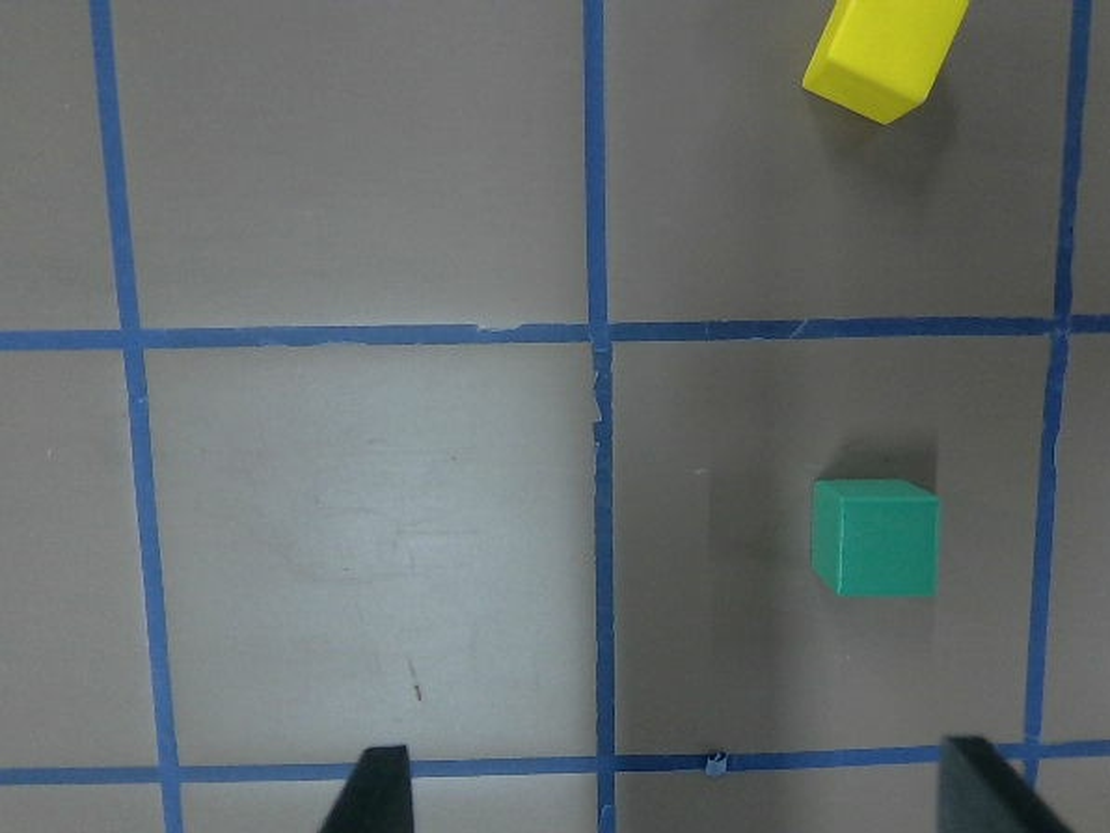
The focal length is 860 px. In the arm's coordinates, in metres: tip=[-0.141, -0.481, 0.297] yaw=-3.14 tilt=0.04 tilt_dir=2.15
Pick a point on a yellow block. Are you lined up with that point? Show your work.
Yellow block: pixel (883, 47)
Going straight down, the gripper lands at: (611, 478)
Error right in the image ≈ 0.118 m
Error up in the image ≈ 0.202 m
Image right, in the arm's axes = (cos(yaw), sin(yaw)) = (cos(-3.14), sin(-3.14)) = (-1.000, -0.002)
Image up, in the arm's axes = (-sin(yaw), cos(yaw)) = (0.002, -1.000)
Move = error right × image right + error up × image up = 0.118 × (-1.000, -0.002) + 0.202 × (0.002, -1.000) = (-0.118, -0.202) m
New position = tip + move = (-0.141, -0.481) + (-0.118, -0.202) = (-0.259, -0.683) m
Distance to move = √((-0.118)² + (-0.202)²) = 0.234 m
Lined up (within 0.02 m)? 0.234 ≥ 0.02, so no
